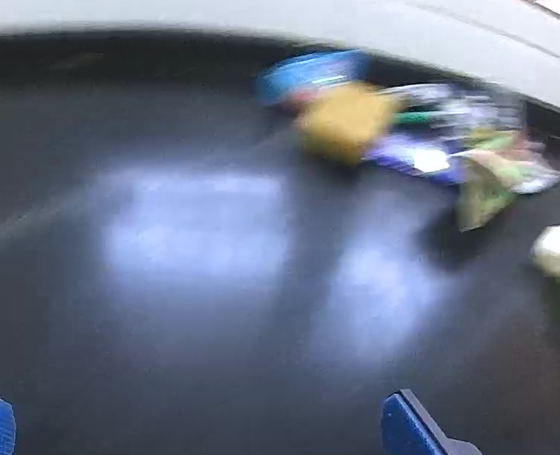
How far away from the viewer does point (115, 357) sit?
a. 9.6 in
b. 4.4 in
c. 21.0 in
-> a.
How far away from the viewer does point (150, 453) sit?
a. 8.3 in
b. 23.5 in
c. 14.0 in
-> a.
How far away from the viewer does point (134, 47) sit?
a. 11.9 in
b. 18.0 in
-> b.
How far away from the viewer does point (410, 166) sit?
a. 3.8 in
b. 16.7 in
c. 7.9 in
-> b.
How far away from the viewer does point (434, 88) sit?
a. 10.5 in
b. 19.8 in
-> b.
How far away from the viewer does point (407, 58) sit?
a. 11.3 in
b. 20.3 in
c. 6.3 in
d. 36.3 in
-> b.
